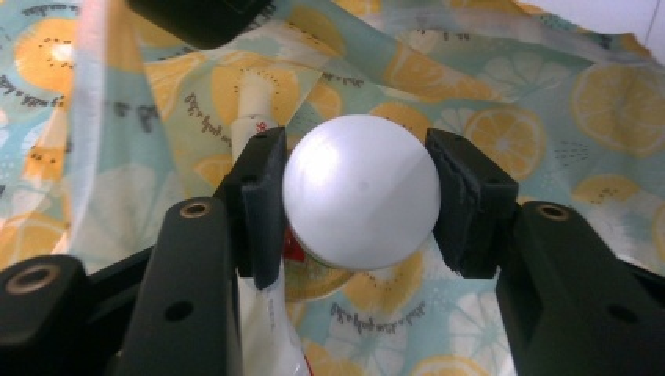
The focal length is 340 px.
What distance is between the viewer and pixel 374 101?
208 millimetres

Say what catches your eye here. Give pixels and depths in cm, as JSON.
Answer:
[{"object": "white round-capped bottle", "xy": [361, 191], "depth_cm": 7.6}]

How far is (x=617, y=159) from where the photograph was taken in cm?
18.3

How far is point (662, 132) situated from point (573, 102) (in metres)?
0.042

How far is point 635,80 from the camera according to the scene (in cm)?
16.2

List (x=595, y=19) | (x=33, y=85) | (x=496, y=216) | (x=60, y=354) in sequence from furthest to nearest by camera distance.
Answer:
(x=595, y=19) > (x=33, y=85) > (x=496, y=216) > (x=60, y=354)

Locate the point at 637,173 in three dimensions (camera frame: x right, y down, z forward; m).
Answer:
(0.161, -0.008, 0.178)

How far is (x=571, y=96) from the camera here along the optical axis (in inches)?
7.54

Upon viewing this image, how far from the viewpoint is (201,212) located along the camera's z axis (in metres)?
0.073

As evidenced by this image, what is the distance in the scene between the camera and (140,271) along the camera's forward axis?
68 millimetres

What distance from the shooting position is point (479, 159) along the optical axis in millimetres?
87

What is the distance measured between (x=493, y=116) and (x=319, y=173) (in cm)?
17.7

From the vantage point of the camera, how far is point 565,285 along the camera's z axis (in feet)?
0.177

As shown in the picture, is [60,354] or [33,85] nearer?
[60,354]

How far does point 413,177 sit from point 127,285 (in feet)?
0.211

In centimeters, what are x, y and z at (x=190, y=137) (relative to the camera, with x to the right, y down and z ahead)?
(-7.1, -2.6, 17.0)

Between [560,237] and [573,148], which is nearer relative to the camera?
[560,237]

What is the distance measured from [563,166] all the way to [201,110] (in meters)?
0.208
